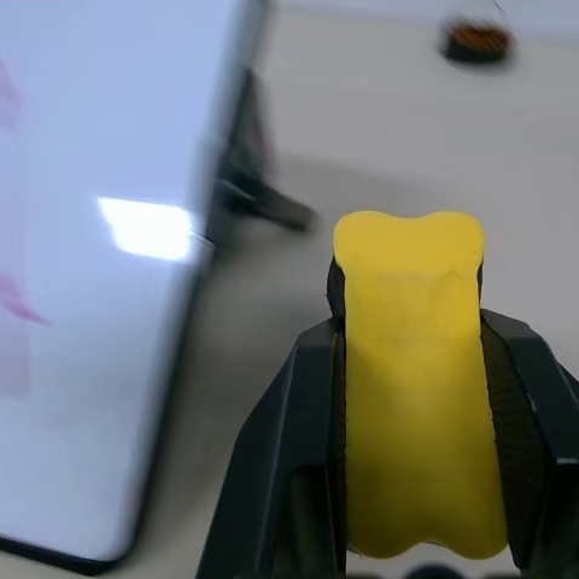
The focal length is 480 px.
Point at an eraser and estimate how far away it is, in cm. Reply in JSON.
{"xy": [413, 423], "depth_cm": 8.1}
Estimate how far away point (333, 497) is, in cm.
6.3
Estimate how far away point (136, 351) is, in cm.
14.3
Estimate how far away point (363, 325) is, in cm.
8.9
